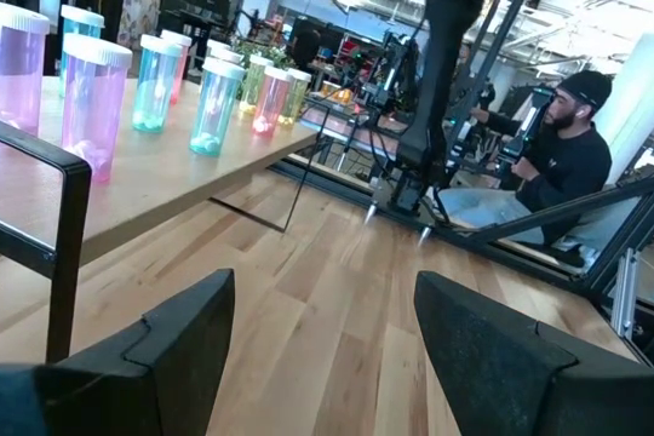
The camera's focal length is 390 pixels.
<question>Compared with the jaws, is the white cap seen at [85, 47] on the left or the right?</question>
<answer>Left.</answer>
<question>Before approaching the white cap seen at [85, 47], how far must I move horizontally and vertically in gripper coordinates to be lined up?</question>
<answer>3.8 inches to the left / 2.7 inches up.</answer>
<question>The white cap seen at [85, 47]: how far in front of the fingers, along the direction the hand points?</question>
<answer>3.0 inches.</answer>
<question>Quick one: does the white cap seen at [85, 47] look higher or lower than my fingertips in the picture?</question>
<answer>Higher.</answer>
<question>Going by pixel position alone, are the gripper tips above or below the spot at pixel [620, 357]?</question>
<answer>Above.</answer>
